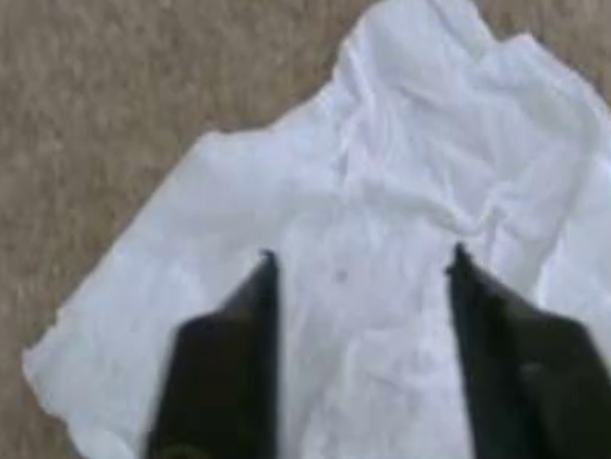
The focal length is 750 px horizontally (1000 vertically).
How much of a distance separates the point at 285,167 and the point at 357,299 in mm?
31

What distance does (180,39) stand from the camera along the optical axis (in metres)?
0.18

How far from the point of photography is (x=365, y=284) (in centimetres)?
15.0

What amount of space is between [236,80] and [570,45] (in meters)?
0.08

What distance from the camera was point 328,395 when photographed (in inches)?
5.60

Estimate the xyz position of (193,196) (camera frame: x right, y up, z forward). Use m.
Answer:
(-0.024, 0.005, 0.164)

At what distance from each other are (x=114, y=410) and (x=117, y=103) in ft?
0.17

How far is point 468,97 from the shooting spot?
17.4 cm

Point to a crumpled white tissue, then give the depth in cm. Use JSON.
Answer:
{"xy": [434, 119], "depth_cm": 17.3}

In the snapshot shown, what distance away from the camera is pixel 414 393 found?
14.2 cm

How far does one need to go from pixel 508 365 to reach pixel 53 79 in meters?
0.12

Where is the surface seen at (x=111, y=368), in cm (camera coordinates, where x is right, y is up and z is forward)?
(-4.0, -2.2, 15.5)

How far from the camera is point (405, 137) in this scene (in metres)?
0.17

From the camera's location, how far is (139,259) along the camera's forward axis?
0.531 feet

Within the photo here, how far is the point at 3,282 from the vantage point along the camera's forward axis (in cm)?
16.1

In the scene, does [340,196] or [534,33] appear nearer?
[340,196]

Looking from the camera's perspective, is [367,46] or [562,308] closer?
[562,308]
